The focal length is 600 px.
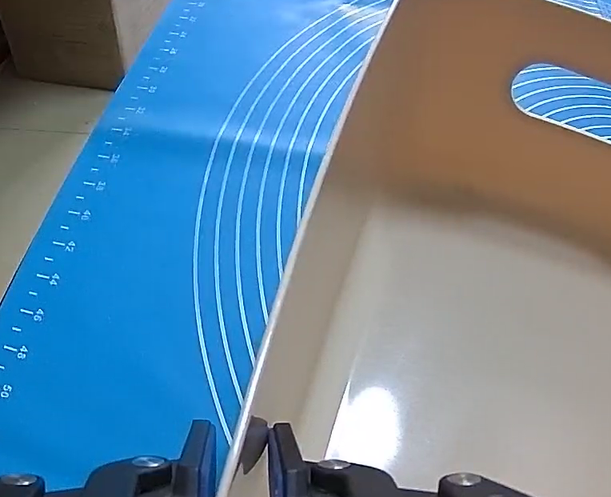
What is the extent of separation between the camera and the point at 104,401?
0.750ft

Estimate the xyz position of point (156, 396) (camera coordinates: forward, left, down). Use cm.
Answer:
(23.2, 6.0, 6.0)

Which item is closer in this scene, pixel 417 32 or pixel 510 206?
pixel 417 32

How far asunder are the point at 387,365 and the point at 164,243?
11.7 cm

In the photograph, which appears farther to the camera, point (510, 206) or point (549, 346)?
point (510, 206)

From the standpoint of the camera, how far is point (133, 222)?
280mm

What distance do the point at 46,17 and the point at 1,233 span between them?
382 mm

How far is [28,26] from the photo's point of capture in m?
0.915

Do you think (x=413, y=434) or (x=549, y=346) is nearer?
(x=413, y=434)

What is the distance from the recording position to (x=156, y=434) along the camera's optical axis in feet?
0.730

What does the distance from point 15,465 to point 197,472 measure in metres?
0.148

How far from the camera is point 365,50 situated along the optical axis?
1.233ft

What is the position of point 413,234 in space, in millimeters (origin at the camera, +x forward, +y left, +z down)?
(286, -52, -7)

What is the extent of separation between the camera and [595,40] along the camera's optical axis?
228 mm

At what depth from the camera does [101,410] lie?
0.226 meters

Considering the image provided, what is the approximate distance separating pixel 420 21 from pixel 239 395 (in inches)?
6.76

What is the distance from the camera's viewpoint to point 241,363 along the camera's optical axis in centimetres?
24.4
